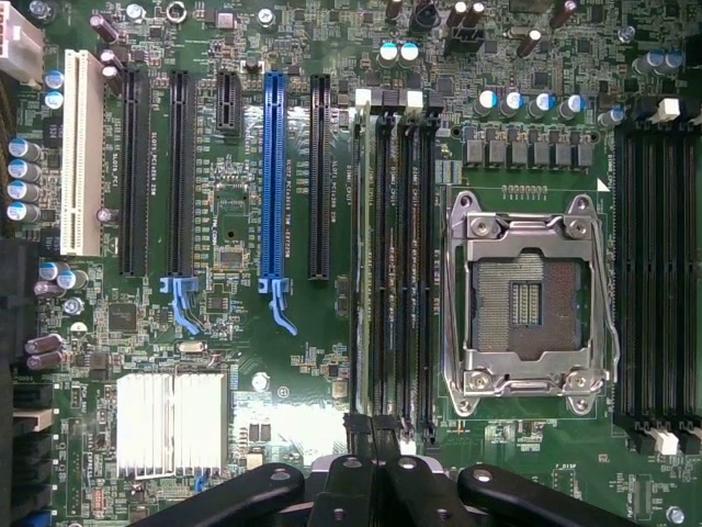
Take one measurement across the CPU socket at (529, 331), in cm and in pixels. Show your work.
Actual span ≈ 8.3 cm
Edge pixels: (529, 215), (530, 396)
Span in the image = sqrt((530 - 529)^2 + (396 - 215)^2) = 181 px
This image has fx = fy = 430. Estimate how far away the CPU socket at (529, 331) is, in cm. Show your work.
Depth = focal length * actual span / span in the image = 430 * 8.3 / 181 = 19.7 cm
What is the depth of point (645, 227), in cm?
20.1
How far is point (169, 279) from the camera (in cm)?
18.0
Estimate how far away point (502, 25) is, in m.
0.20
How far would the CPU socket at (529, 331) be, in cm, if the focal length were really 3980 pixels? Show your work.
Depth = focal length * actual span / span in the image = 3980 * 8.3 / 181 = 182.5 cm
